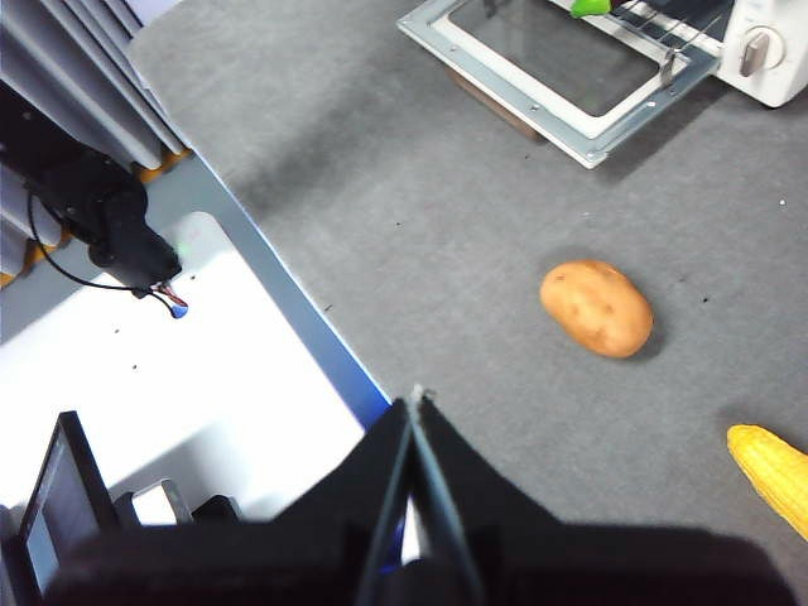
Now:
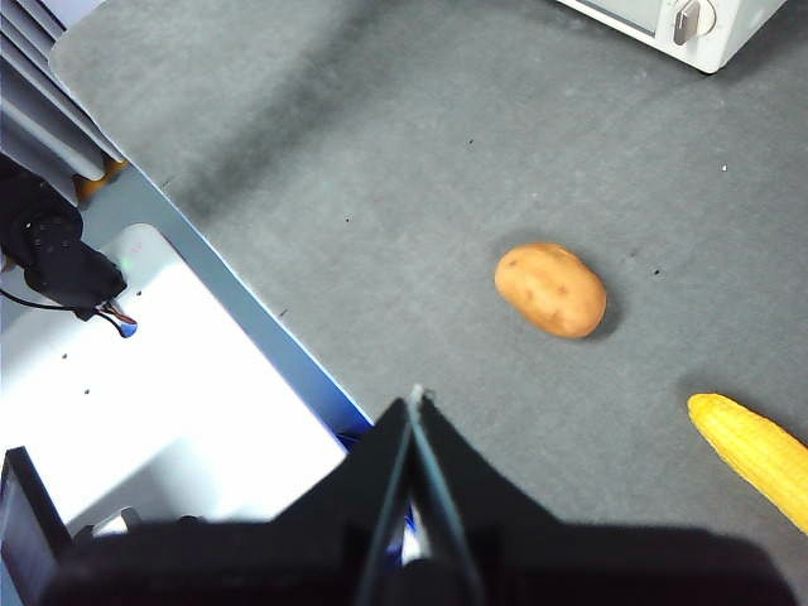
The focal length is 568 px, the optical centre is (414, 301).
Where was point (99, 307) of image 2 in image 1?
[154, 287]
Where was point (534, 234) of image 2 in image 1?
[583, 252]
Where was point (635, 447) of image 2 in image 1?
[670, 473]
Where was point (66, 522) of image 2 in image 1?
[108, 486]
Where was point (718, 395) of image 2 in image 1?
[760, 428]
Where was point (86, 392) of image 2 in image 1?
[134, 367]
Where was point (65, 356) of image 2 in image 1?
[116, 331]
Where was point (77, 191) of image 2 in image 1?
[135, 177]
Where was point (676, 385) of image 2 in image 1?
[716, 415]
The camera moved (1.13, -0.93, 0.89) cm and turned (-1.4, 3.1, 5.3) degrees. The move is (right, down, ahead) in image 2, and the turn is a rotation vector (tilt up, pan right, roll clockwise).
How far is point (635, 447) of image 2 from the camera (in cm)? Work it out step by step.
Same point in image 1: (670, 473)
Lens distortion: small
Corrected for the turn = (670, 473) rotated by (1.4, -3.1, -5.3) degrees = (646, 432)
Shift in y = 432 - 447 = -15 px
Pixels from centre = 432 - 301 = 131 px
Depth = (focal length * move down - pixels from centre * move ahead) / shift = (568 * (-0.93) - 131 * 0.89) / (-15) = (-528.24 - 116.59) / (-15) = -644.83 / (-15) = 43.0 cm
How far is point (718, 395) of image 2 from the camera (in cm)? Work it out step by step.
Same point in image 1: (760, 428)
Lens distortion: small
Corrected for the turn = (760, 428) rotated by (1.4, -3.1, -5.3) degrees = (727, 380)
Shift in y = 380 - 395 = -15 px
Pixels from centre = 380 - 301 = 79 px
Depth = (focal length * move down - pixels from centre * move ahead) / shift = (568 * (-0.93) - 79 * 0.89) / (-15) = (-528.24 - 70.31) / (-15) = -598.55 / (-15) = 39.9 cm
